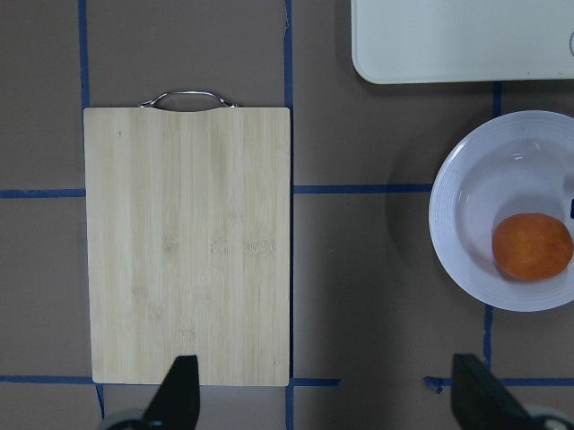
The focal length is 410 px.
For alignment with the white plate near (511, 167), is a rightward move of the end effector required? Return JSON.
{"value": true}

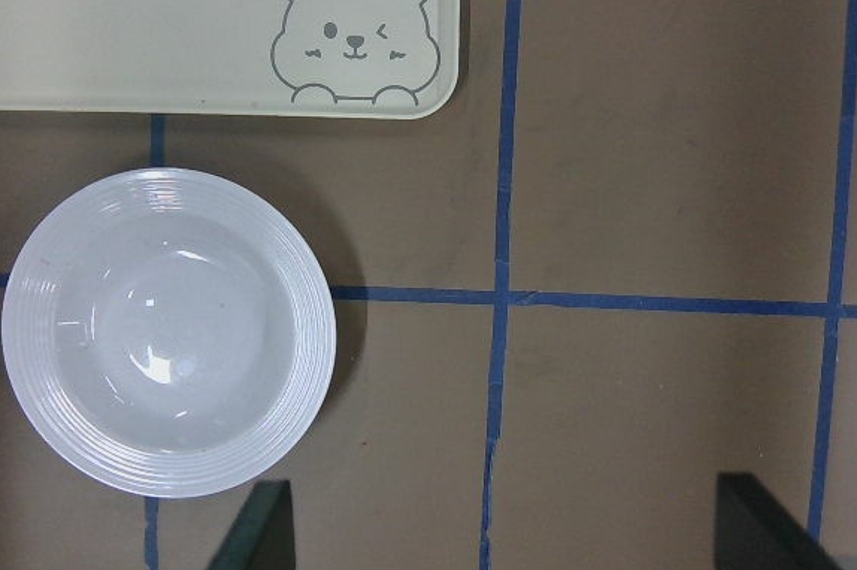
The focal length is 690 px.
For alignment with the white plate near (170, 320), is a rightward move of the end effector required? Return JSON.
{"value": false}

